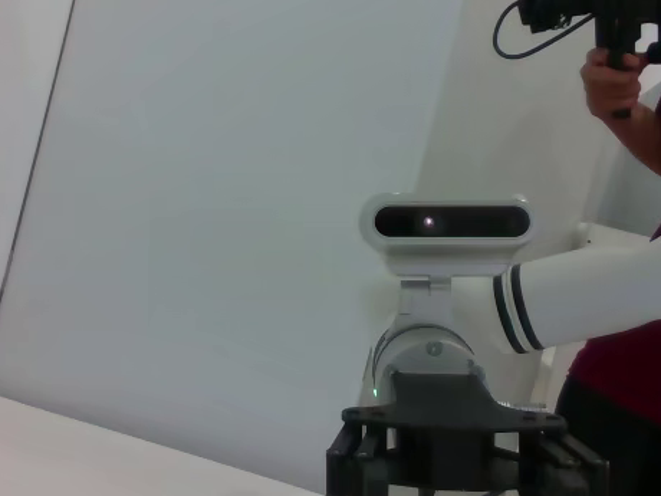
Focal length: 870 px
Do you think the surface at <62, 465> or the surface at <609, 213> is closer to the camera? the surface at <62, 465>
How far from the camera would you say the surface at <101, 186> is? 0.92 m
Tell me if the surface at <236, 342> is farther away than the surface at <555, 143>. nope
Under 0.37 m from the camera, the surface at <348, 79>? nope
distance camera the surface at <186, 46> 0.91 m
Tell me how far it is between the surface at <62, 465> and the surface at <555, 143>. 1.53 m
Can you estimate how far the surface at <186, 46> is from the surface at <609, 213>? 1.35 m
